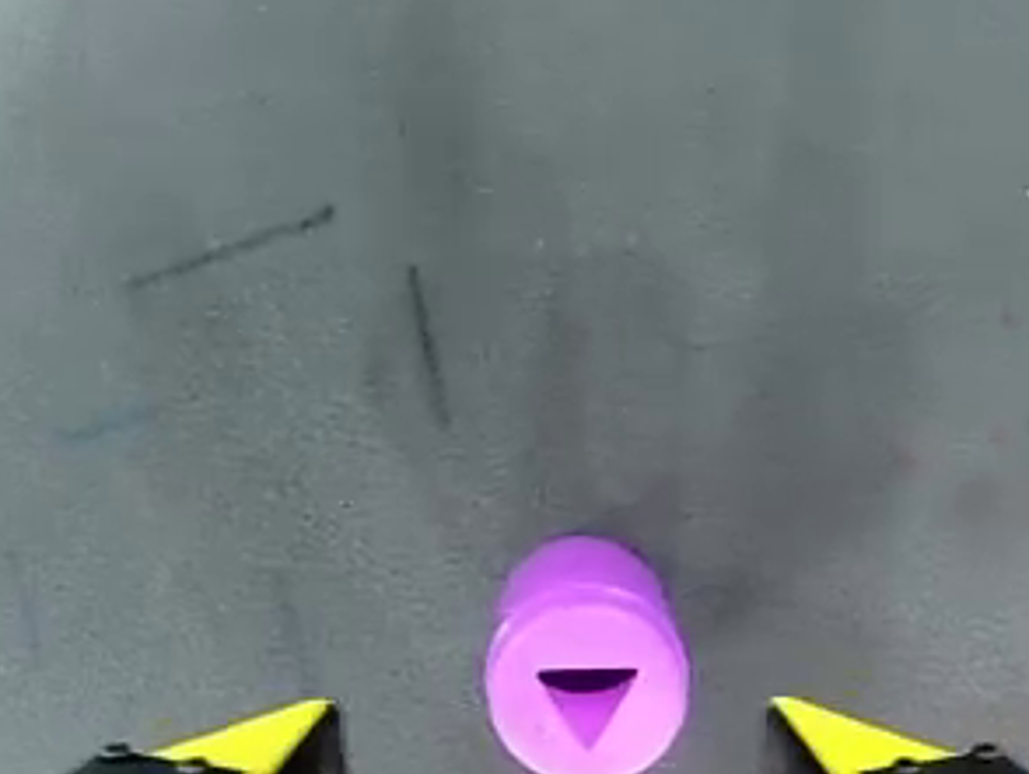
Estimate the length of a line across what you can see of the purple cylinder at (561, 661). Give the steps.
Actual span: about 2.9 cm
Opposite edges: (488, 661), (687, 661)
Span in the image = 687 - 488 = 199 px
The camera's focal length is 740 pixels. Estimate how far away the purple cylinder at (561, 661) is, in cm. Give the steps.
Depth = focal length * actual span / span in the image = 740 * 2.9 / 199 = 10.8 cm
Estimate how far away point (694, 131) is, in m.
0.153
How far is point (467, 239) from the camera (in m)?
0.154
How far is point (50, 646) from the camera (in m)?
0.157
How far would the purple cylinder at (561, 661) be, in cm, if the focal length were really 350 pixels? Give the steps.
Depth = focal length * actual span / span in the image = 350 * 2.9 / 199 = 5.1 cm
